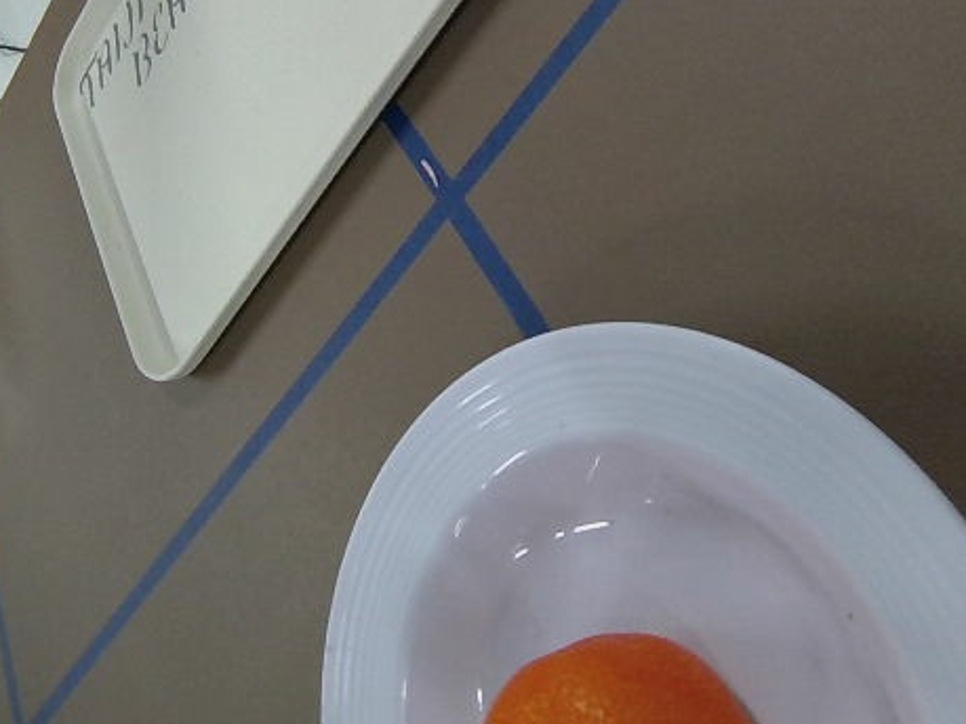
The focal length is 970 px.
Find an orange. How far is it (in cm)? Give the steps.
Position in the image: (615, 693)
Edges: (499, 694), (731, 694)
Span in the image = 731 - 499 = 232 px
Actual span ≈ 5.8 cm
Depth = focal length × actual span / span in the image = 970 × 5.8 / 232 = 24.2 cm
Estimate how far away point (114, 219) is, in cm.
52.9
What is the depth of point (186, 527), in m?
0.447
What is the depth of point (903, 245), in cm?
25.0
